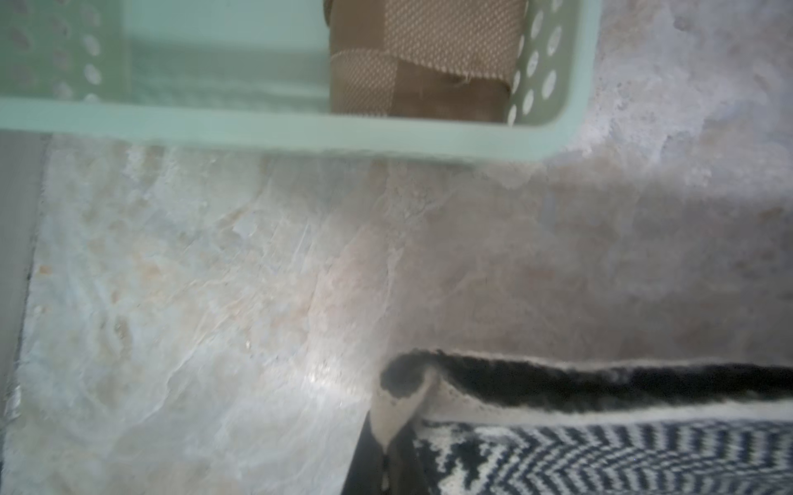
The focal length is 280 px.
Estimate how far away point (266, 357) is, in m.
0.199
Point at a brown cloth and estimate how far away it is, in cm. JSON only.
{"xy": [422, 57], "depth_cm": 12.2}
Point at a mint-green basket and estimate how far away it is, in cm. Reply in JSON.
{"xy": [207, 73], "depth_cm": 18.0}
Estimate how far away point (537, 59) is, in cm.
11.6
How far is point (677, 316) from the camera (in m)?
0.180
